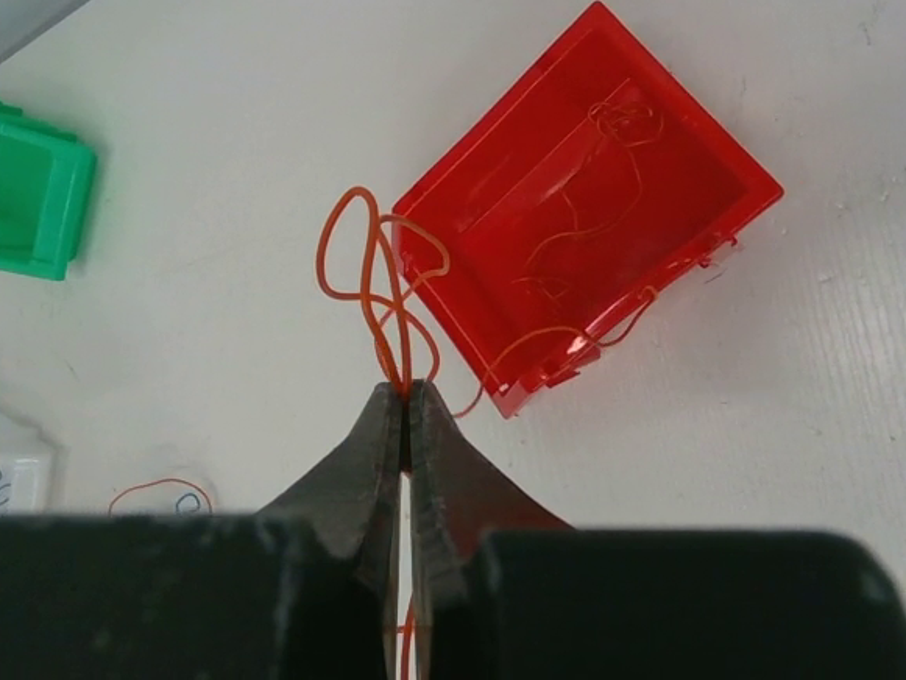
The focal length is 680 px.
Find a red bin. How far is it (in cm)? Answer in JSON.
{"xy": [672, 197], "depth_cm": 35.5}
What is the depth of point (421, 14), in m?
0.431
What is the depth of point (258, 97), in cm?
50.0
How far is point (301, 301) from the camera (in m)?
0.489
